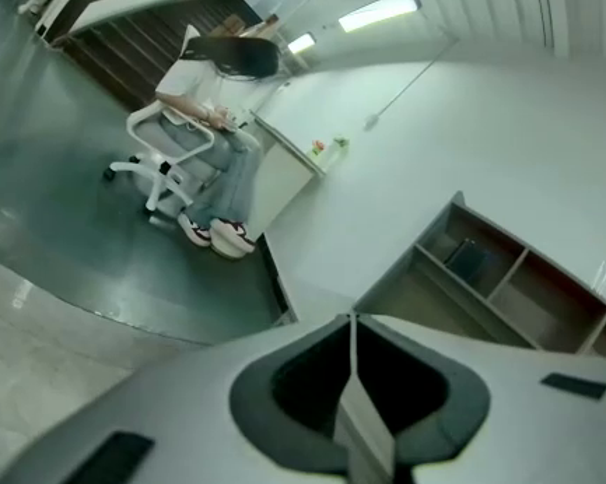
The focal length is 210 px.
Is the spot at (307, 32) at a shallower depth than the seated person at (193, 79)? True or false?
false
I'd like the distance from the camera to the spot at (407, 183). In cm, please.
97.0
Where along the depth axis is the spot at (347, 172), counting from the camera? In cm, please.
133.8
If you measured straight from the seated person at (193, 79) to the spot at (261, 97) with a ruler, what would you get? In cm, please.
430.2
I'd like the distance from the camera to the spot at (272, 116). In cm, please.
330.6
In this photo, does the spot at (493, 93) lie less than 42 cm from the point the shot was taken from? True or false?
false
